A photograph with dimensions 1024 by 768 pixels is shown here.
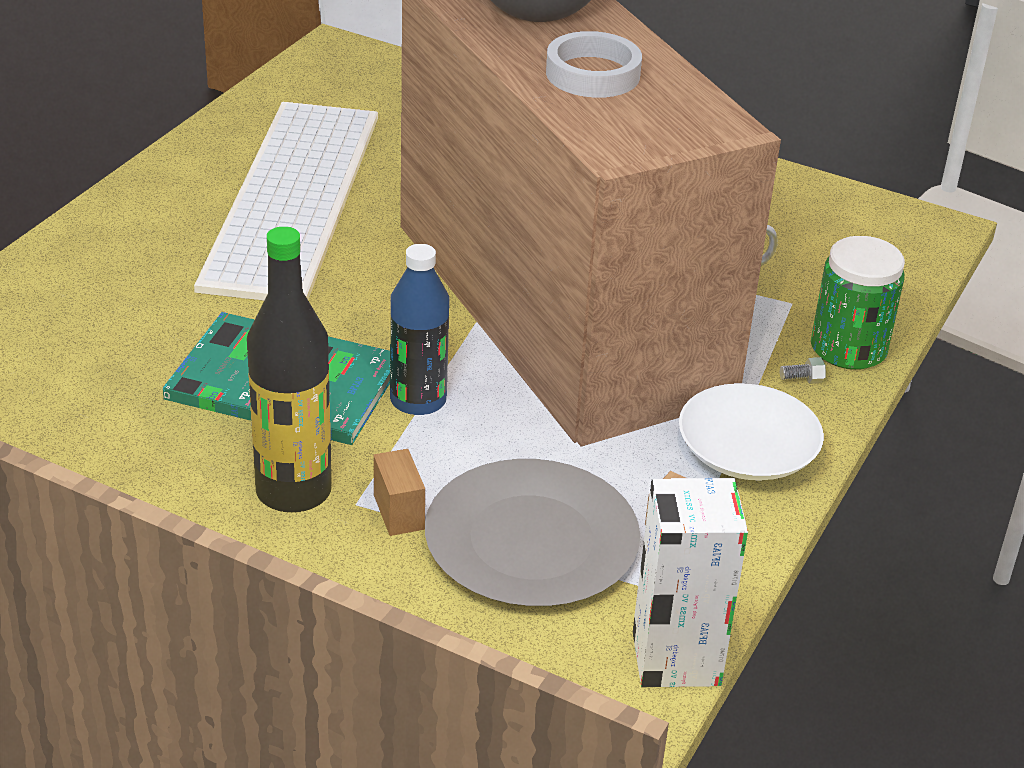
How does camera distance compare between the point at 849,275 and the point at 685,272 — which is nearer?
the point at 685,272

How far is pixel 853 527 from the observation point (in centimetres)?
315.3

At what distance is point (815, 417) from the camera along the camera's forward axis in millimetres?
1848

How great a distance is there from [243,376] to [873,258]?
0.691m

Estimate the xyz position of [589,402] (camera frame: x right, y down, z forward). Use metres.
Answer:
(0.079, 0.019, 1.810)

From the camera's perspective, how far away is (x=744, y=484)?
1.809 m

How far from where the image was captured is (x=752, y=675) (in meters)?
2.862

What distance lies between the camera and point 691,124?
1735mm

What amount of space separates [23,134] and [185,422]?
2456 millimetres

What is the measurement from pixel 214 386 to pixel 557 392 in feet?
1.190

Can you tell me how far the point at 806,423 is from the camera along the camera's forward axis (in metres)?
1.855

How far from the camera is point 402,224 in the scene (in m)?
2.148

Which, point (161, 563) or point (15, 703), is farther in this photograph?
point (15, 703)

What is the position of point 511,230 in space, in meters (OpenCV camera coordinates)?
(-0.001, -0.161, 1.857)

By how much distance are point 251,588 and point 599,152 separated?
530 mm

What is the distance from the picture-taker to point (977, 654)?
2.921 meters
